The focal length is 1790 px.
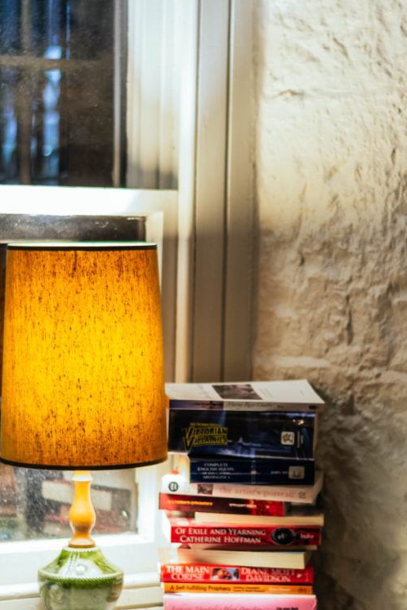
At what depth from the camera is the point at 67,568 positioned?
3.41 metres

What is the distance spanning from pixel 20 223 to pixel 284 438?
0.70m

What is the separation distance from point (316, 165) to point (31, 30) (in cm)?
65

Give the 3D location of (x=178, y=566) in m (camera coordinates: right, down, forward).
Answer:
(-0.05, 0.51, 3.50)

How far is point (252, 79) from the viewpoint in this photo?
151 inches

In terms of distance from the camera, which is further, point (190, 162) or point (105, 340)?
point (190, 162)

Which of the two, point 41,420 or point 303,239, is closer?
point 41,420

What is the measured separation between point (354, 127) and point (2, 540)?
111cm

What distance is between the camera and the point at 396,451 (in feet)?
11.7

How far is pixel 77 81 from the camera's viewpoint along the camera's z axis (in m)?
3.71

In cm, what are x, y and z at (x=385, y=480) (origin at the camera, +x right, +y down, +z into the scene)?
(36, 35, 360)

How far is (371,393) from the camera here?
3630 mm

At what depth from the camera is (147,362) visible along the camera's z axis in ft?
10.5

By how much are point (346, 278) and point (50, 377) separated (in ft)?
2.67

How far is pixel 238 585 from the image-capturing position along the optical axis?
350cm

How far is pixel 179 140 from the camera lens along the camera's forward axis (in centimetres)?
385

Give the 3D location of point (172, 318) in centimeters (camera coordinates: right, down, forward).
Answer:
(-7, 3, 385)

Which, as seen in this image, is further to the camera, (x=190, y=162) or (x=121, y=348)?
(x=190, y=162)

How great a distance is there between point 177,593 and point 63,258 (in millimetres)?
777

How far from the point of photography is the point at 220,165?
12.6ft

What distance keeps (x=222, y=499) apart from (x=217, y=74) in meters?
0.92
